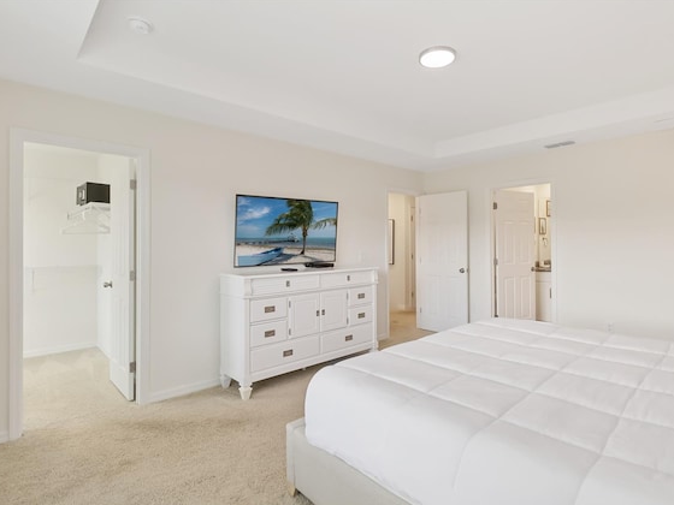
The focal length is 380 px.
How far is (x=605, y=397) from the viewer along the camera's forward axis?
1493mm

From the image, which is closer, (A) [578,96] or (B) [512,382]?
(B) [512,382]

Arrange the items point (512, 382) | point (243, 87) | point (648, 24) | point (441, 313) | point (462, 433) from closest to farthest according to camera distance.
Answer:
point (462, 433) < point (512, 382) < point (648, 24) < point (243, 87) < point (441, 313)

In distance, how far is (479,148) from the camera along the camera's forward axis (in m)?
4.32

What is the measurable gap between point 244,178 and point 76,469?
2502mm

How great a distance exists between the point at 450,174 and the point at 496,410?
4359mm

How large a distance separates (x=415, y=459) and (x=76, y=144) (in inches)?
120

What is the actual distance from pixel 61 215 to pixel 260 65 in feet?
11.3

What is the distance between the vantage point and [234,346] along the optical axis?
11.0ft

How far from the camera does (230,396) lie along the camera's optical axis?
3.28m

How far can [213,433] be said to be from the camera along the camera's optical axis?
8.66 feet

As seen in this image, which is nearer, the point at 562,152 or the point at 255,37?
the point at 255,37

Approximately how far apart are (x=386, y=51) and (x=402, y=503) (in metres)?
2.56

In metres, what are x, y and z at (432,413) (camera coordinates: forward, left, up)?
(1.41, -0.36, -0.60)

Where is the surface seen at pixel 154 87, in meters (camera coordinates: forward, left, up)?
(2.70, 1.25, 1.14)

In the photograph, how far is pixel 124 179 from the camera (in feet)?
10.8

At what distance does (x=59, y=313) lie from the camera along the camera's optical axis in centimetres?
472

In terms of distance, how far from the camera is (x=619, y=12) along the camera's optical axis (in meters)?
2.09

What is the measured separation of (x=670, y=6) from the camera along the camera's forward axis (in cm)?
202

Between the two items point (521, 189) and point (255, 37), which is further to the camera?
point (521, 189)

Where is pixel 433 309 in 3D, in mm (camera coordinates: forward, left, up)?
(5421, -1398, -821)

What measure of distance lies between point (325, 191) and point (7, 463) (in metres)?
3.34

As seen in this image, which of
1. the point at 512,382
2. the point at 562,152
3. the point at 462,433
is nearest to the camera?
the point at 462,433
